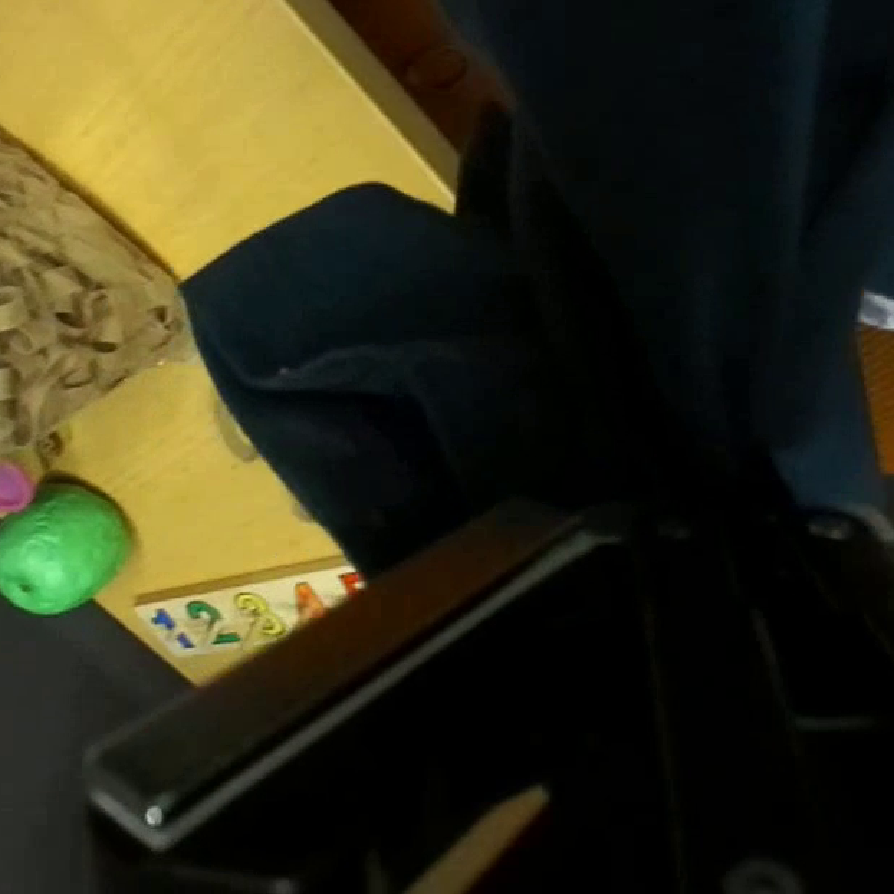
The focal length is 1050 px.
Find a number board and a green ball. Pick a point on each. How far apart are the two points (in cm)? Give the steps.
Number board: pixel (227, 615), depth ≈ 72.6 cm
Green ball: pixel (62, 539), depth ≈ 64.8 cm
Difference across the image ≈ 10.3 cm
Depth difference = 72.6 − 64.8 = 7.8 cm
Straight-line distance = √(difference across the image² + depth difference²) = √(10.3² + 7.8²) = 12.9 cm
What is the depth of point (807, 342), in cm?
13.8
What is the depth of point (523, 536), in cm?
12.1
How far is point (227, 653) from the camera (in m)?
0.749
